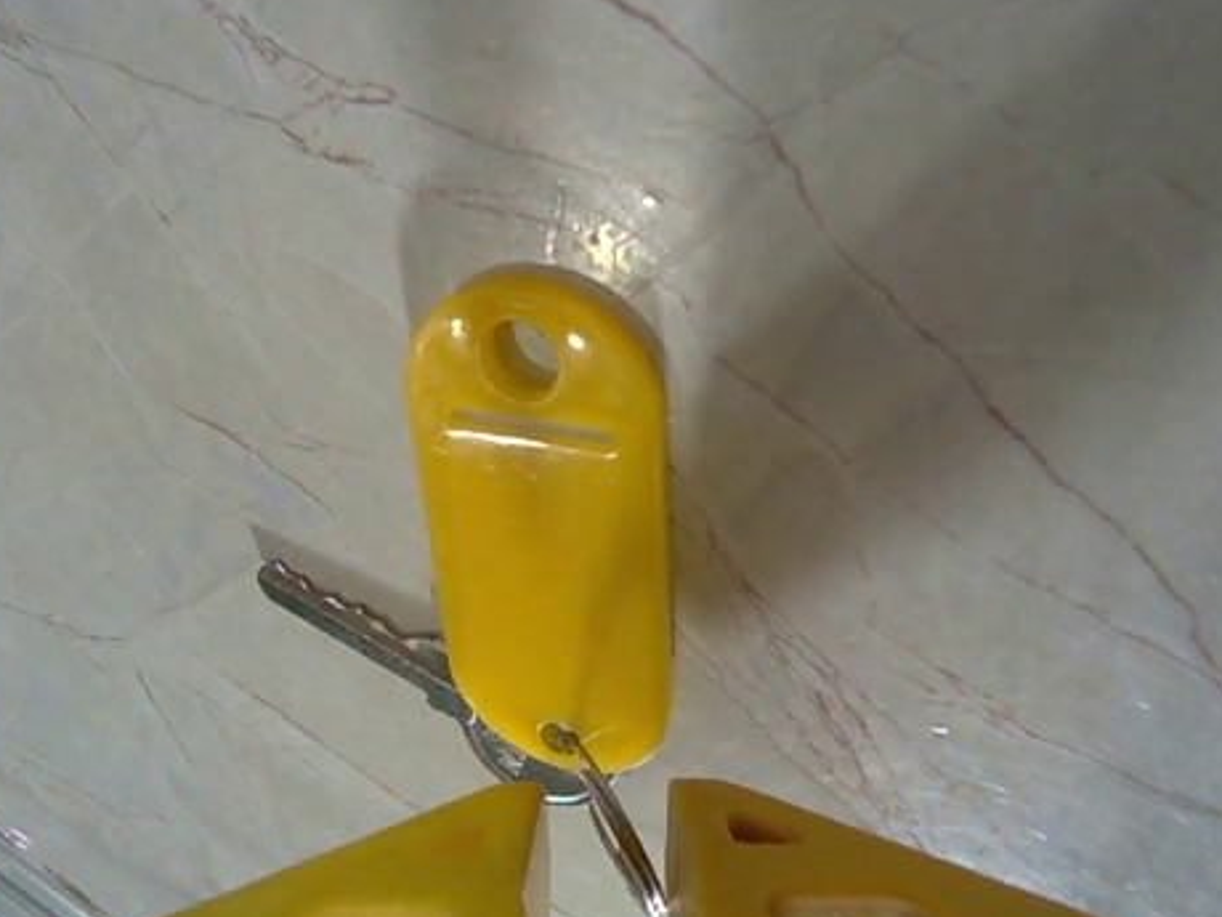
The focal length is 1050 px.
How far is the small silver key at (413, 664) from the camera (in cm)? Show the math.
Actual size ≈ 4.1 cm
Edges: (278, 558), (587, 801)
Size in pixels = √((587 − 278)² + (801 − 558)²) = 393 px
Distance from the camera = focal length × actual size ÷ size in pixels = 1050 × 4.1 ÷ 393 = 11.0 cm
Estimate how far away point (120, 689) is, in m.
0.141
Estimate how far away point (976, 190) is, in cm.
6.1
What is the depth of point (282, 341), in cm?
9.3
